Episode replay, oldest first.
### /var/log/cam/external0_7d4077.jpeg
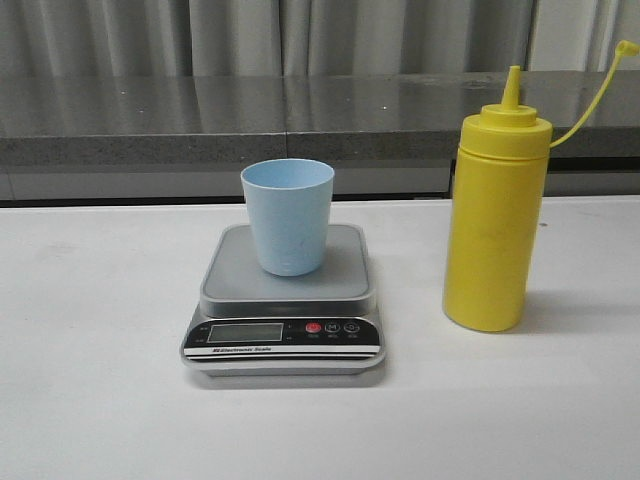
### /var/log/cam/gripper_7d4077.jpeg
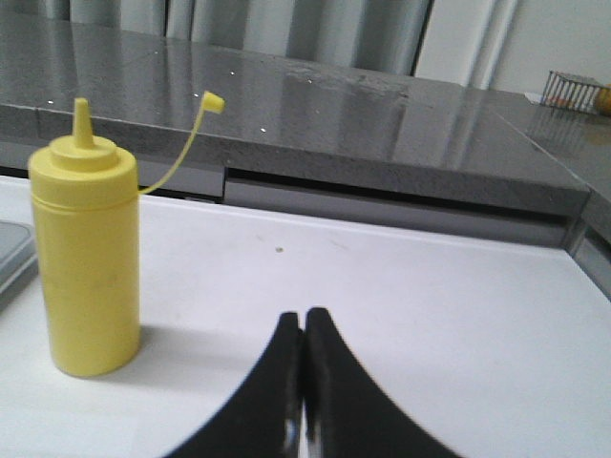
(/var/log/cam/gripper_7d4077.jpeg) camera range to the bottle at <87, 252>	29 centimetres
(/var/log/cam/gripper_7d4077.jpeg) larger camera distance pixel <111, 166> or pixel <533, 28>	pixel <533, 28>
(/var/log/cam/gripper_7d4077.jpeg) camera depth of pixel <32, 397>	32 centimetres
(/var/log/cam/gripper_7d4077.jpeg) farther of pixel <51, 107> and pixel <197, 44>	pixel <197, 44>
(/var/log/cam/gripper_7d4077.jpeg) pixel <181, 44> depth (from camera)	104 centimetres
